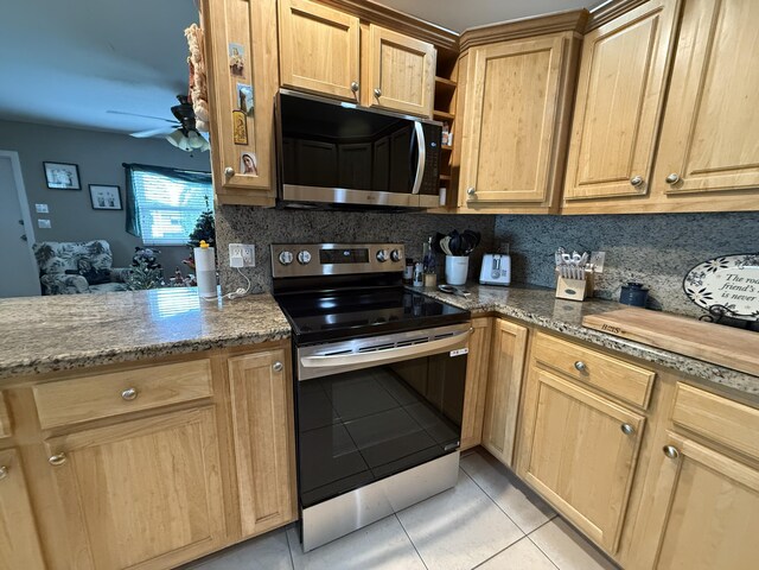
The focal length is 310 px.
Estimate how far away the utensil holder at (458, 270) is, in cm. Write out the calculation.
Edges: (457, 255), (457, 286)
Actual span ≈ 18.3 cm
Apparent span = 286 − 255 = 31 px
Distance = focal length × actual span ÷ apparent span = 310 × 18.3 ÷ 31 = 183.0 cm
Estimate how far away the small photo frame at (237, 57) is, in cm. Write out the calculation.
Edges: (236, 43), (236, 76)
Actual span ≈ 12.4 cm
Apparent span = 76 − 43 = 33 px
Distance = focal length × actual span ÷ apparent span = 310 × 12.4 ÷ 33 = 116.5 cm
